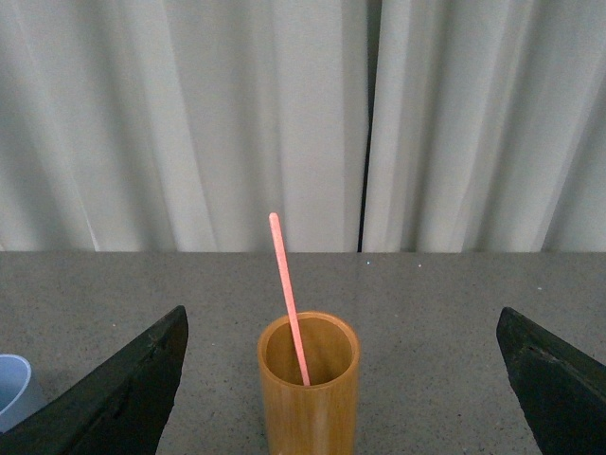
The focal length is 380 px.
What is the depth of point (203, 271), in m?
0.596
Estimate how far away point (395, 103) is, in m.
0.510
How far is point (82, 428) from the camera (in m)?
0.061
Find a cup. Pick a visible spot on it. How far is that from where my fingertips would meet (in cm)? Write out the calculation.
Where the fingertips would meet: pixel (333, 317), depth ≈ 10.0 cm
Cup: pixel (310, 421), depth ≈ 27.2 cm
Ahead = object depth − fingertip depth = 27.2 − 10.0 = 17.2 cm
Right of the fingertips ≈ -0.3 cm
Down from the fingertips ≈ 11.5 cm
Straight-line distance = √(ahead² + right² + down²) = √(17.2² + (-0.3)² + 11.5²) = 20.7 cm
